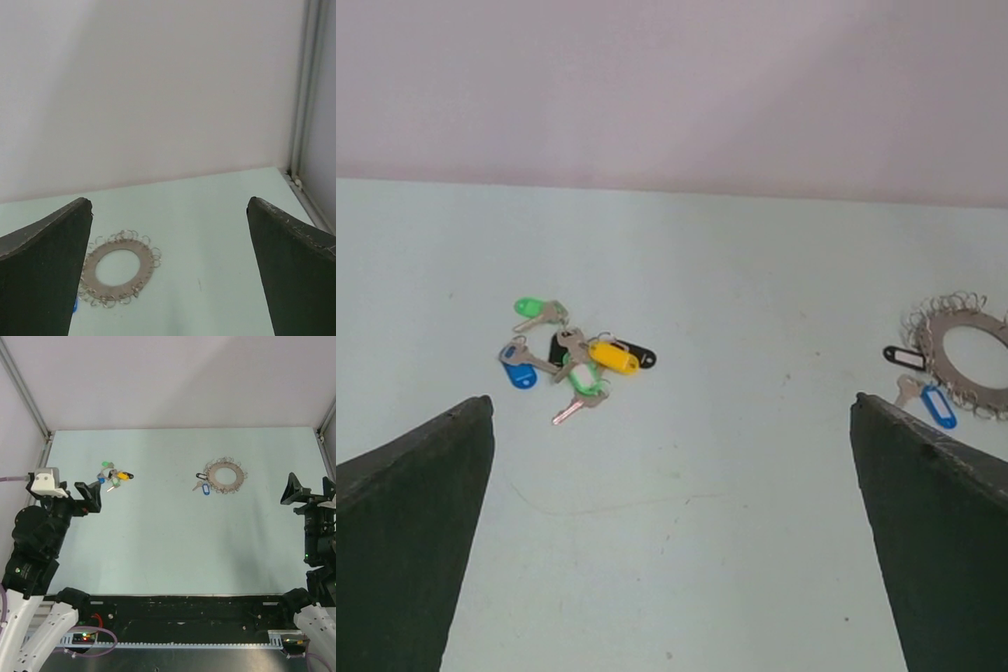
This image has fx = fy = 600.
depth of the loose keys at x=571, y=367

541 mm

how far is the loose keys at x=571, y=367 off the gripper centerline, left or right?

94 mm to the left

